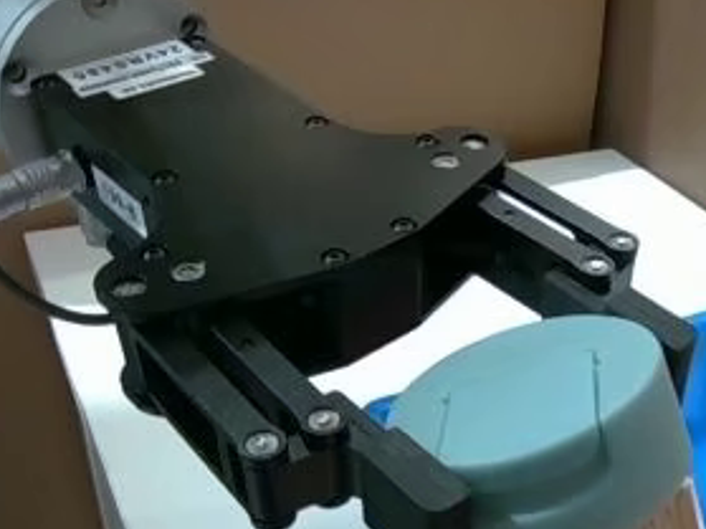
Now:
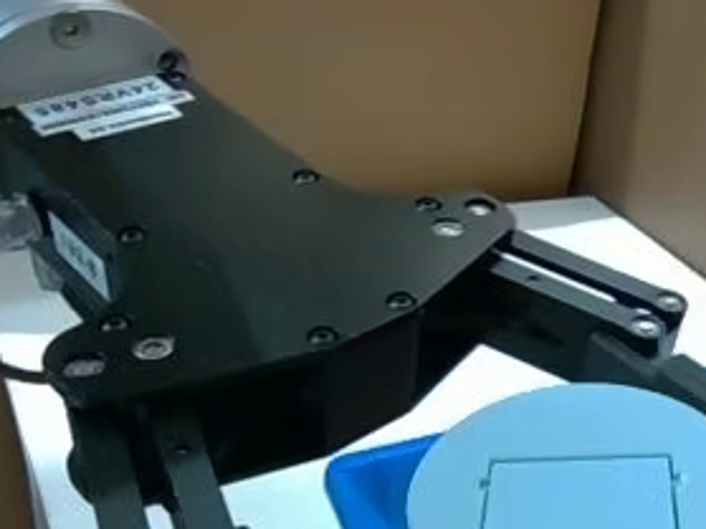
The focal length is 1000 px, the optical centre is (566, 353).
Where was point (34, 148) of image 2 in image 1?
[75, 108]
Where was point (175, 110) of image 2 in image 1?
[198, 69]
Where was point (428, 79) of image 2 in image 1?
[446, 41]
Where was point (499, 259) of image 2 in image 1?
[489, 194]
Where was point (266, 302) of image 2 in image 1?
[289, 230]
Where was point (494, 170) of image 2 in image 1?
[513, 127]
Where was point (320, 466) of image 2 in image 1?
hidden
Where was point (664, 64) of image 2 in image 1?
[676, 13]
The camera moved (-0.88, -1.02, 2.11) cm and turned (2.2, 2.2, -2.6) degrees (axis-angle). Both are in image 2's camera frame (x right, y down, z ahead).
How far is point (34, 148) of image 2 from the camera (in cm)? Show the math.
Same point in image 1: (75, 108)
Lens distortion: small
Without the rotation = (75, 108) rotated by (-2.2, -2.2, 2.6) degrees = (42, 121)
Disparity in y = 121 - 148 = -27 px
Pixels from centre = 121 - 353 = -232 px
Depth = (focal length * move down - pixels from centre * move ahead) / disparity = (1000 * (-1.02) - (-232) * 2.11) / (-27) = (-1020 - (-489.52)) / (-27) = -530.48 / (-27) = 19.6 cm
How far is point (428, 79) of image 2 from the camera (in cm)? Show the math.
Same point in image 1: (446, 41)
Lens distortion: small
Without the rotation = (446, 41) rotated by (-2.2, -2.2, 2.6) degrees = (422, 75)
Disparity in x = 422 - 428 = -6 px, too small to triangulate
Depth by eye: about 79.1 cm
